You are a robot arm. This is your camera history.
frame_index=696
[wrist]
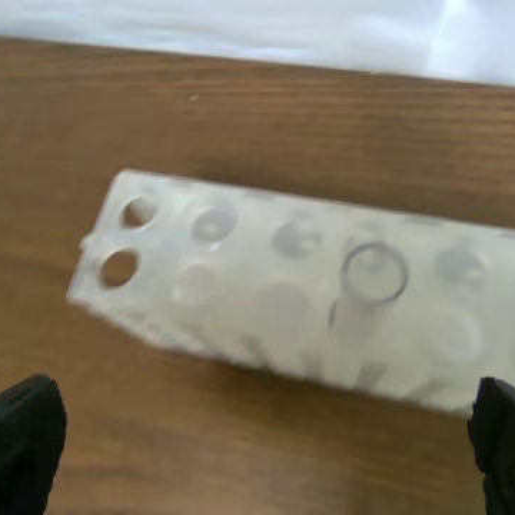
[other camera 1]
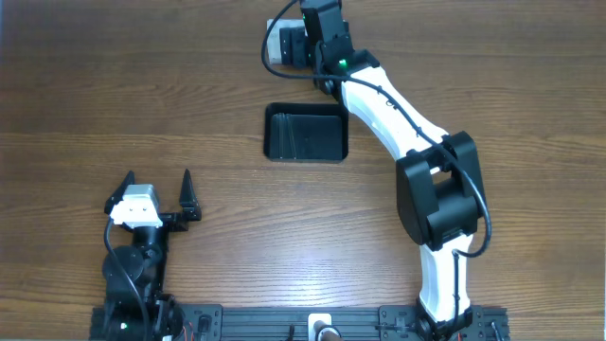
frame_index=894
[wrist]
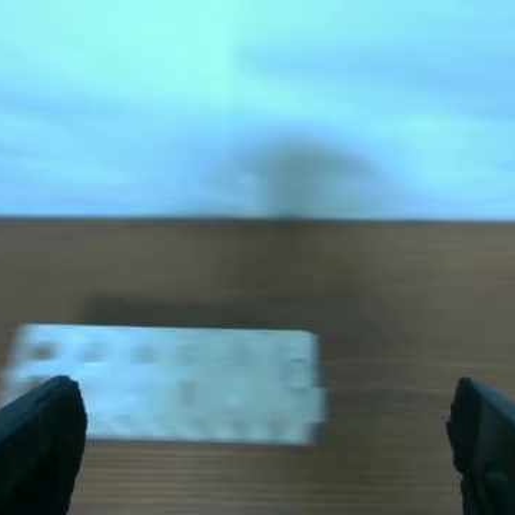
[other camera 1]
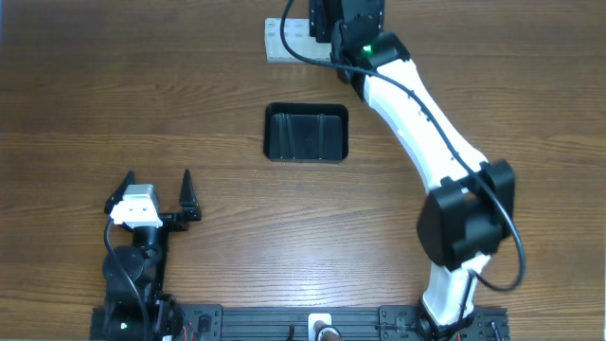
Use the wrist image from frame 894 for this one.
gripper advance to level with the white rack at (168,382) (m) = 0.115
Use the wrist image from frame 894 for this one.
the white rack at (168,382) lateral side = left
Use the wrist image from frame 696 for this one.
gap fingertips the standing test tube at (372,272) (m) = 0.076
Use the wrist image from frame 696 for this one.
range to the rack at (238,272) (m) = 0.165
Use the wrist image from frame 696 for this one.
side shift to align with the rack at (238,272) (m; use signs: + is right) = -0.015
